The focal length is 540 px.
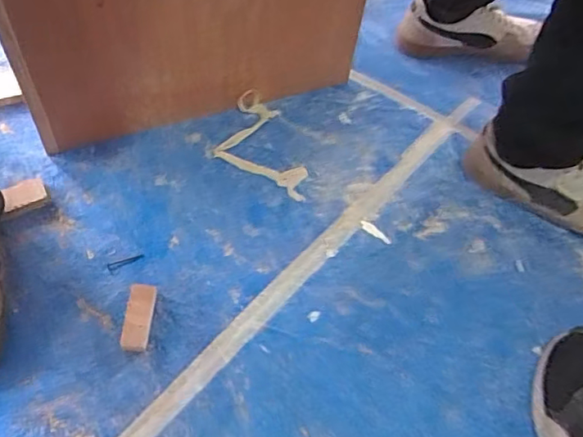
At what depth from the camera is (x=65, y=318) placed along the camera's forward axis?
63.0cm

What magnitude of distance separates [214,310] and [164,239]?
0.388ft

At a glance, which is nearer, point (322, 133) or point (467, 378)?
point (467, 378)

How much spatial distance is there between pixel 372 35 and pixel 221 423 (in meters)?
0.720

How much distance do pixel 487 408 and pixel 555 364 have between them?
91mm

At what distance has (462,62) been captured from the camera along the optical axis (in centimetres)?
93.3

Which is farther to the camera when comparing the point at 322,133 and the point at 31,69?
the point at 322,133

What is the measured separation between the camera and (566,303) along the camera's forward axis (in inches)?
27.63

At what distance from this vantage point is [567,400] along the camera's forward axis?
607mm

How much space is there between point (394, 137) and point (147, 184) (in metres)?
0.383

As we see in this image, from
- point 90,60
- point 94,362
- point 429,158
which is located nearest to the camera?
point 94,362

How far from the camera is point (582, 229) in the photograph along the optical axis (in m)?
0.746

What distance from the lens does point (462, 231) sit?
75.7 cm

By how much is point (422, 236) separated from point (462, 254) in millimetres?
53

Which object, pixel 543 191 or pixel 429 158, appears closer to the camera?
pixel 543 191

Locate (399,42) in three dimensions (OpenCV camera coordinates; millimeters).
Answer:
(189, -314, 967)

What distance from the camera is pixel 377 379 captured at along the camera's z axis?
0.628m

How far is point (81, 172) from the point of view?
0.750 m

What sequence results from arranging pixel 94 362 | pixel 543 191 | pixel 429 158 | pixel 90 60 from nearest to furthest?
1. pixel 94 362
2. pixel 90 60
3. pixel 543 191
4. pixel 429 158

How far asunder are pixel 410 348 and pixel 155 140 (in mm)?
444

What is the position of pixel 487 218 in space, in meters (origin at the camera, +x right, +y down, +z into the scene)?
(0.259, -0.002, 0.767)

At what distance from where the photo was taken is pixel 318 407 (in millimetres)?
604

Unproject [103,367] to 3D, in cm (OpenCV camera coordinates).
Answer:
(-21.2, 16.6, 60.3)
